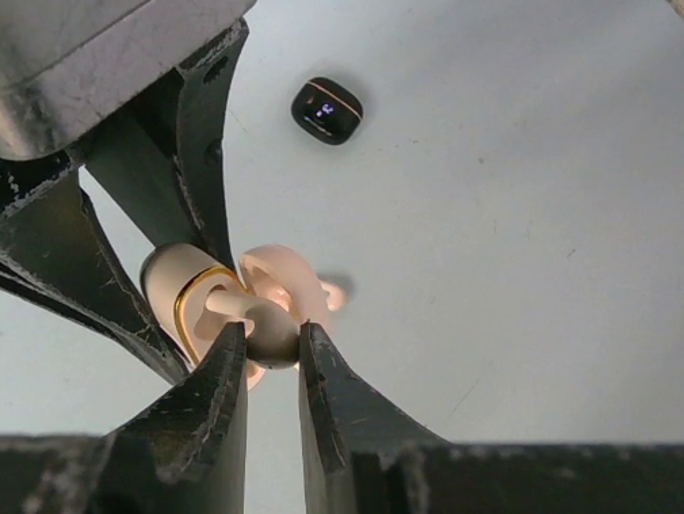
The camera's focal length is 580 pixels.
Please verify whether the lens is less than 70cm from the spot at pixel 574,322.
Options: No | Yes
Yes
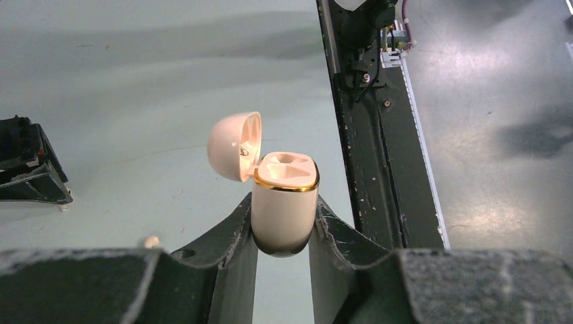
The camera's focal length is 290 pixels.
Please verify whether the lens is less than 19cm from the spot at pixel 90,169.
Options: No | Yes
No
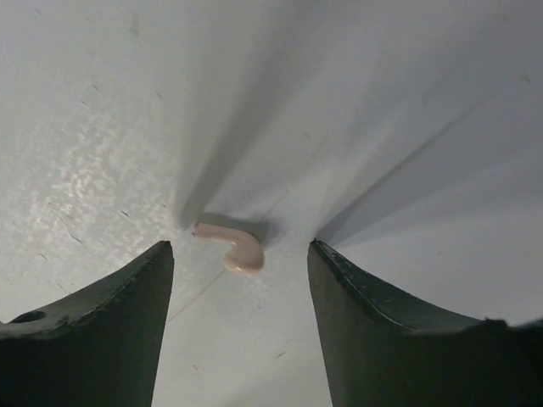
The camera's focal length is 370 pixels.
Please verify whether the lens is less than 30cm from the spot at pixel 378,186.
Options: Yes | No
Yes
